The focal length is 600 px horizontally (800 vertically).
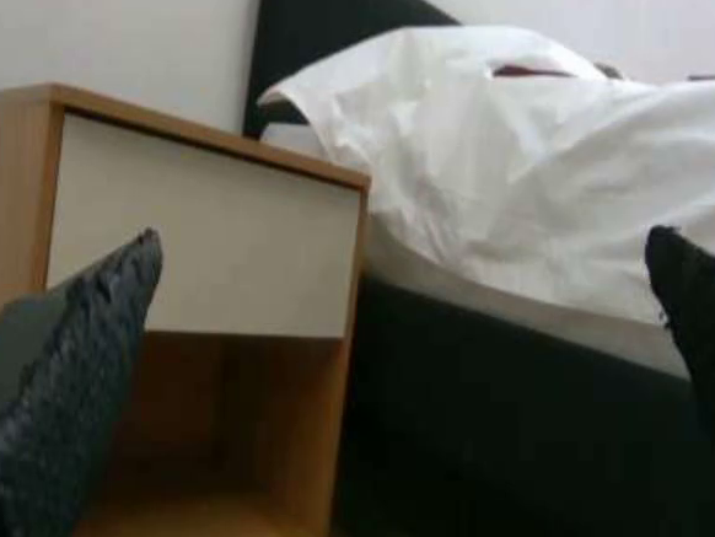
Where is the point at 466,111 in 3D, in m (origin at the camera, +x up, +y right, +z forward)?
(0.150, 0.138, 0.758)

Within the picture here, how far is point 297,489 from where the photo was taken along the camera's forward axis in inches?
30.12

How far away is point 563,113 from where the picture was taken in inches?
25.92

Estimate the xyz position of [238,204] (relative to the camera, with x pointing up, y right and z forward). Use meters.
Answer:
(0.049, -0.121, 0.612)

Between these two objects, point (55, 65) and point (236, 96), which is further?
point (236, 96)

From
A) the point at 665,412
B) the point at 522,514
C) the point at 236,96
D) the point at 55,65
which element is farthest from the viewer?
the point at 236,96

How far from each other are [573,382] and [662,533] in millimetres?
128

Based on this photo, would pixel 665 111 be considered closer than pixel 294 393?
Yes

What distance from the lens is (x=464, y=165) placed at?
0.714 m

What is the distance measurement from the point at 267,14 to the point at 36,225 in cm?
74.8

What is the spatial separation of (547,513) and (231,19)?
852mm

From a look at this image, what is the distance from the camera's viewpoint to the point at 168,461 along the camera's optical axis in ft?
2.859

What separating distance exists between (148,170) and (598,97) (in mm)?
470

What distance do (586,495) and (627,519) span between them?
4.1 cm

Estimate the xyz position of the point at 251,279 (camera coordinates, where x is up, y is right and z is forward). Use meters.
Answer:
(-0.009, -0.112, 0.634)

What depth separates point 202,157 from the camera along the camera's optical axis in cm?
58.0

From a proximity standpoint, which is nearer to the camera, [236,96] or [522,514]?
[522,514]

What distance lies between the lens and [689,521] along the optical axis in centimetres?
52.7

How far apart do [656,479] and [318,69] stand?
1.912 ft

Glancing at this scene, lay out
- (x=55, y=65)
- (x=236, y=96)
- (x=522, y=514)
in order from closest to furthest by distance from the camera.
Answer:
(x=522, y=514) → (x=55, y=65) → (x=236, y=96)

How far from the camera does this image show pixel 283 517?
0.778m

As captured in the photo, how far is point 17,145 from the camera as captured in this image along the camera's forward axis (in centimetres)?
55.6

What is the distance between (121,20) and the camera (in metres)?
0.999
